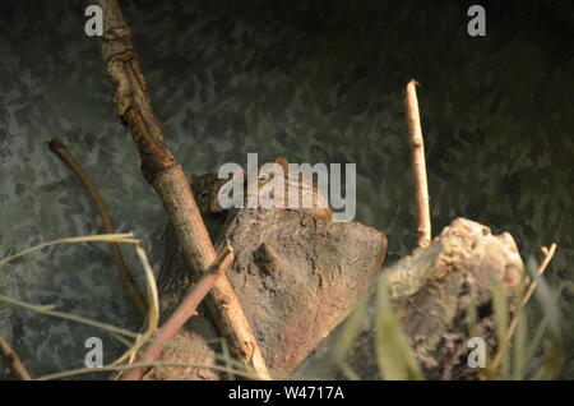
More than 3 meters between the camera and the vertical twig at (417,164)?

No.

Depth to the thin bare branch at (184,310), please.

1.10 meters.

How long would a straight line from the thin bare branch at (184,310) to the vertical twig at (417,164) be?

0.23 meters.

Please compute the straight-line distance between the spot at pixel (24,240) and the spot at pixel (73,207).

0.07 meters.

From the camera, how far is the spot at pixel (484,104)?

1.66 meters.

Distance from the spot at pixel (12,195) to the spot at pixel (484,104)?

0.57 meters.

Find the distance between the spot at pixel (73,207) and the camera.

1.66 meters.

